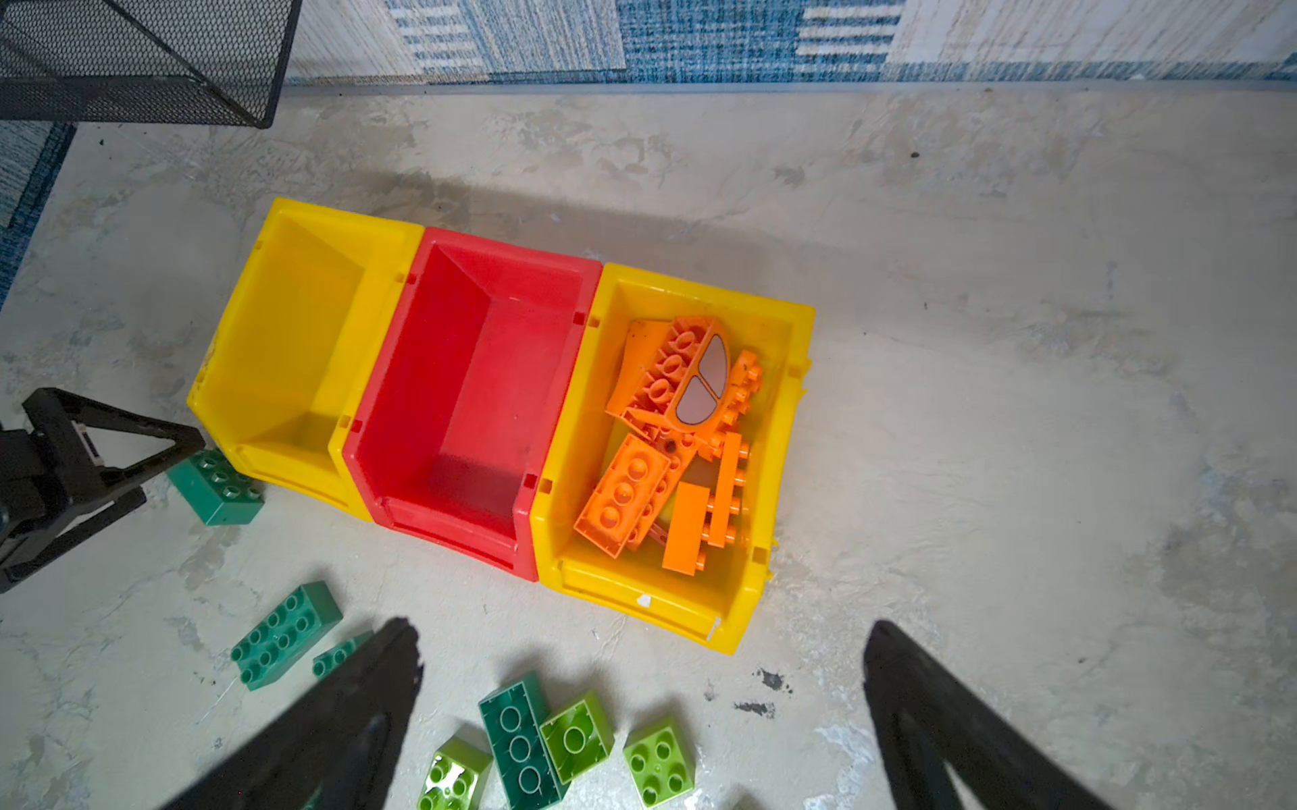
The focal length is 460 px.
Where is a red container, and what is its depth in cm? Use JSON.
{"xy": [456, 417], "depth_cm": 34.0}
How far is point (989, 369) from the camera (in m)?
0.294
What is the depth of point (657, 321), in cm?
28.6
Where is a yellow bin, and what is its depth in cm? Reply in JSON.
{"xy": [704, 605], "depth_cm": 25.3}
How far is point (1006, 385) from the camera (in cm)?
29.0
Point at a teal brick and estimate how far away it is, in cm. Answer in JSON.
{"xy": [267, 651], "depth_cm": 30.6}
